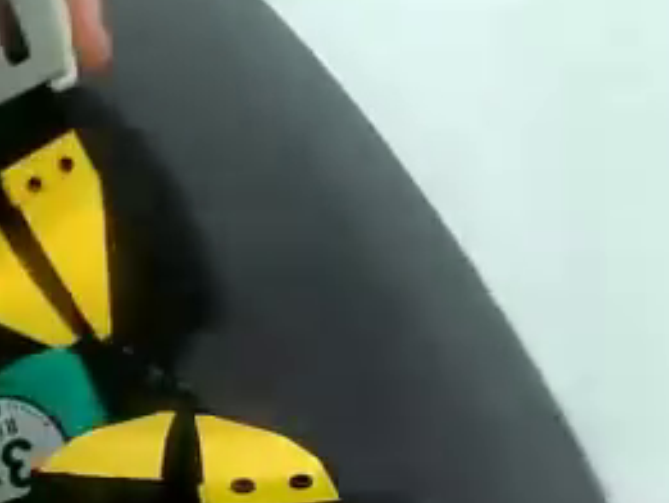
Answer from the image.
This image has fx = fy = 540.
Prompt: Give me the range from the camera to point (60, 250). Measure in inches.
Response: 4.6 in.

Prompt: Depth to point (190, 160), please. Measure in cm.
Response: 23.9 cm.

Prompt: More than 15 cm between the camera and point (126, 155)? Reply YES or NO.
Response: YES.

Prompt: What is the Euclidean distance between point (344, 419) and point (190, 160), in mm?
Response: 134 mm.

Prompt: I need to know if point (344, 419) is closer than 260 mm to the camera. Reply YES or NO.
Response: YES.

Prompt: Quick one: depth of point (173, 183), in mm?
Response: 223 mm.

